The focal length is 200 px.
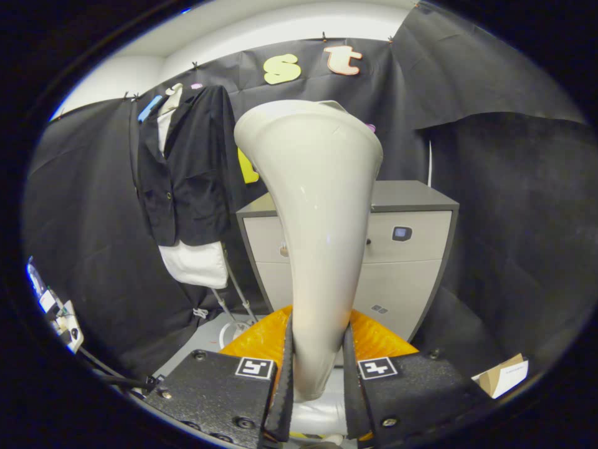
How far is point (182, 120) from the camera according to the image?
1.456 feet

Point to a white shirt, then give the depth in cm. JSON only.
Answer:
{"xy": [195, 263], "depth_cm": 64.1}

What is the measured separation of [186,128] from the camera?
45.6cm

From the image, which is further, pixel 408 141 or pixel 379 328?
pixel 408 141

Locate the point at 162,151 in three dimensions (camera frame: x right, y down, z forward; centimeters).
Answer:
(-43.0, -25.3, 46.6)

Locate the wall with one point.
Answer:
(516,206)

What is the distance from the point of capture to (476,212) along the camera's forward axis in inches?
18.84

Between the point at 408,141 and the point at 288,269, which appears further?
the point at 408,141

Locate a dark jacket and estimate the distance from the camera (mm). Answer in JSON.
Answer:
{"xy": [187, 168], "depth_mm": 503}

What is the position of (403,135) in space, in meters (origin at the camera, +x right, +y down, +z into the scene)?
(0.444, -0.454, 0.703)

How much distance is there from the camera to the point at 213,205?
551mm

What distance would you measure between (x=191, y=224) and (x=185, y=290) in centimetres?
89.6

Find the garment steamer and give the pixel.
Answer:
(316, 212)

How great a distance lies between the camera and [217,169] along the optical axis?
53.2cm

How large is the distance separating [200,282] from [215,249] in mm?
208

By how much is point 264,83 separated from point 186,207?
2.425 ft

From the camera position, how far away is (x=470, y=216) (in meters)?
0.518

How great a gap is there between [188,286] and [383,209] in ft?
4.456

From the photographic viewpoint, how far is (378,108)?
0.688 metres

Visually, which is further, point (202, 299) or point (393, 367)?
point (202, 299)

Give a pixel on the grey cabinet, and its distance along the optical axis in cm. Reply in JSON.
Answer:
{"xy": [397, 249], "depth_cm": 37.8}

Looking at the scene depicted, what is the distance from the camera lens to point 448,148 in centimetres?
57.0
